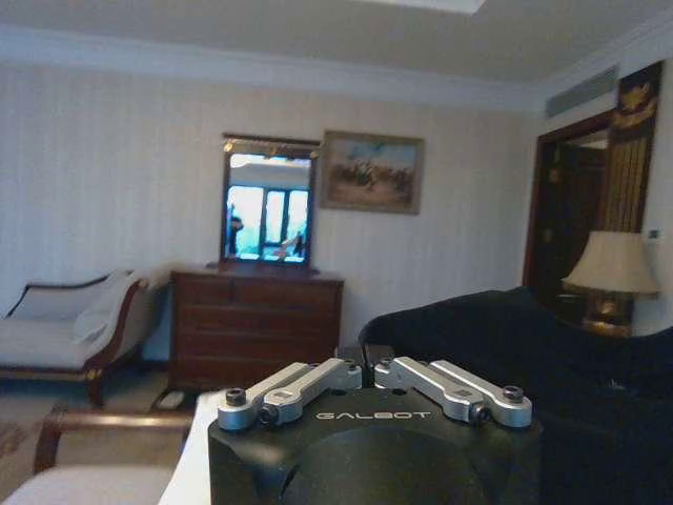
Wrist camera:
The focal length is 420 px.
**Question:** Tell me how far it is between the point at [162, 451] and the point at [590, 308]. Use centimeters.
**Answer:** 243 centimeters

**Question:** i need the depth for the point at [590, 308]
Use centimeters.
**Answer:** 228 centimeters

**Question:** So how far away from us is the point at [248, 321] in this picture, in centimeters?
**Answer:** 282 centimeters

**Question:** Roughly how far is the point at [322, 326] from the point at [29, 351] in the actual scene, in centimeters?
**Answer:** 179 centimeters

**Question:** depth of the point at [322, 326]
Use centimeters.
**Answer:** 286 centimeters

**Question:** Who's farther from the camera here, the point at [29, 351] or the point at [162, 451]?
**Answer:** the point at [29, 351]

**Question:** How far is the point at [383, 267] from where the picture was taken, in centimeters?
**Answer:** 338 centimeters

